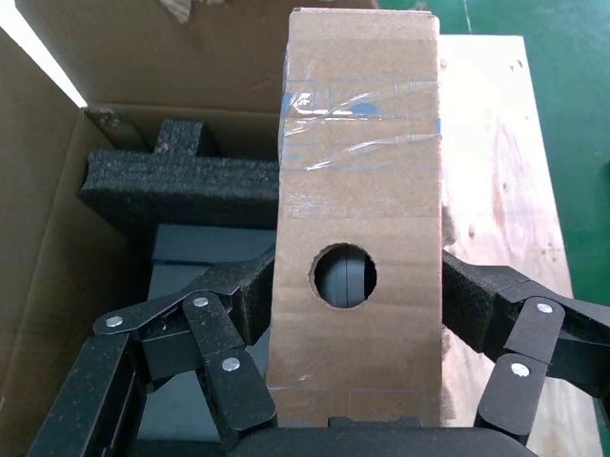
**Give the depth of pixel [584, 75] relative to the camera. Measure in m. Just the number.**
1.295

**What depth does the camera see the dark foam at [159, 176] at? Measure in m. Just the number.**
0.396

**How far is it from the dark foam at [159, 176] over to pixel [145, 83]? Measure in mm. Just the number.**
84

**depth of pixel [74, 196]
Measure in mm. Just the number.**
403

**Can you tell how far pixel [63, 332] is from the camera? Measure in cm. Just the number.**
39.4

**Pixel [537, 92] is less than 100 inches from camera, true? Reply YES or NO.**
YES.

